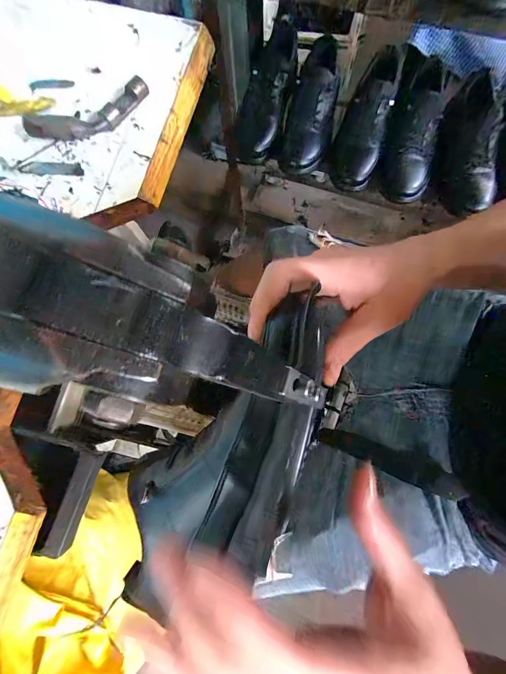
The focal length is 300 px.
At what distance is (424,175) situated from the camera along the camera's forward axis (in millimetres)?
616

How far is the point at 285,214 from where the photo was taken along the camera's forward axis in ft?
4.05

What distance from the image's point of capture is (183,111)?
1.408ft

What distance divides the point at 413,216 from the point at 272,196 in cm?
66.9

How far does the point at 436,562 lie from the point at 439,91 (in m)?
0.81

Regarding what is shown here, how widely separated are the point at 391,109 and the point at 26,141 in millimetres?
642

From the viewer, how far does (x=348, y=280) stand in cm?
20.4

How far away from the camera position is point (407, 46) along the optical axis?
0.56 metres

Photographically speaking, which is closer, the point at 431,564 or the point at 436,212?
the point at 431,564

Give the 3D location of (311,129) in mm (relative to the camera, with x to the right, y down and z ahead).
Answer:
(126, -445, 650)

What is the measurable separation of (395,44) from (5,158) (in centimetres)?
68.2

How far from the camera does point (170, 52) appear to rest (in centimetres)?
42.1

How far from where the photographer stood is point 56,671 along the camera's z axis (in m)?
0.61

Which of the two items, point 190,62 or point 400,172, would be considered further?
point 400,172

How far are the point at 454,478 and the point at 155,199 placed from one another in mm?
527

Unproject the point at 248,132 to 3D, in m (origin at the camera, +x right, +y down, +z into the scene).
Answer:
(-0.011, -0.465, 0.689)

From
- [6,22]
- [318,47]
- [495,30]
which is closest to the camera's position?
[495,30]

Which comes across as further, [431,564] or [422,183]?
[422,183]

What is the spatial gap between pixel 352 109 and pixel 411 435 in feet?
2.08

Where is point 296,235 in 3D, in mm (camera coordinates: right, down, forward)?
(89, -207, 618)

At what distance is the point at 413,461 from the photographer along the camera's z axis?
405 mm

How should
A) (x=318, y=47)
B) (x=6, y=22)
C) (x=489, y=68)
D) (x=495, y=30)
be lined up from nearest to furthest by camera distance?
(x=495, y=30), (x=6, y=22), (x=489, y=68), (x=318, y=47)

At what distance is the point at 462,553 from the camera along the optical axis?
15.59 inches
